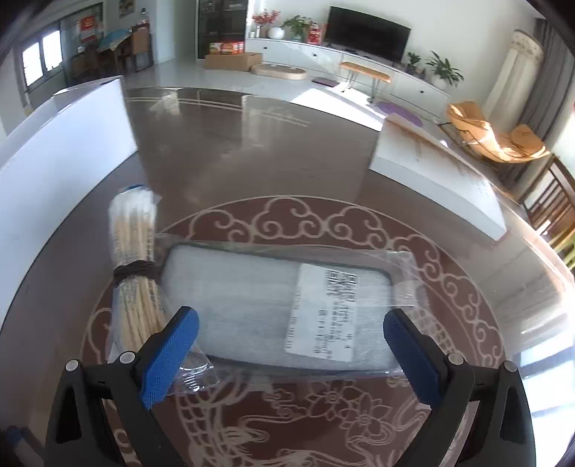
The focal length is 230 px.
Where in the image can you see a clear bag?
[278, 309]

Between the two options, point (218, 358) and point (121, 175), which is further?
point (121, 175)

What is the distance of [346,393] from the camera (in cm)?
10.9

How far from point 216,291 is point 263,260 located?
3.6cm

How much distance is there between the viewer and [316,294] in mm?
133

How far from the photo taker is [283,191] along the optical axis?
0.200m

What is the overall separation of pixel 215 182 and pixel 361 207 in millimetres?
135

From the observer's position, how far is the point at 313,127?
28.2cm

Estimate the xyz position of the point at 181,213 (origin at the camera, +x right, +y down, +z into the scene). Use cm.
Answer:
(-8.7, -1.7, 17.3)

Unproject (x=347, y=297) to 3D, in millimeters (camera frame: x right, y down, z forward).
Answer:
(37, 39, 134)

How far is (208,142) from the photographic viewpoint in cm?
23.6

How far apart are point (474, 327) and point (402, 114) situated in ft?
7.721

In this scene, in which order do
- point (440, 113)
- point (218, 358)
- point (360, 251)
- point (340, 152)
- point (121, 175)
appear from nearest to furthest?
point (218, 358)
point (360, 251)
point (121, 175)
point (340, 152)
point (440, 113)

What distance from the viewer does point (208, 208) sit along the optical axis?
180mm

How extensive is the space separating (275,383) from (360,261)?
9.9cm

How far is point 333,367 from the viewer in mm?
107

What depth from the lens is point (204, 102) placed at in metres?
0.309

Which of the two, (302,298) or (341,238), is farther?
(341,238)
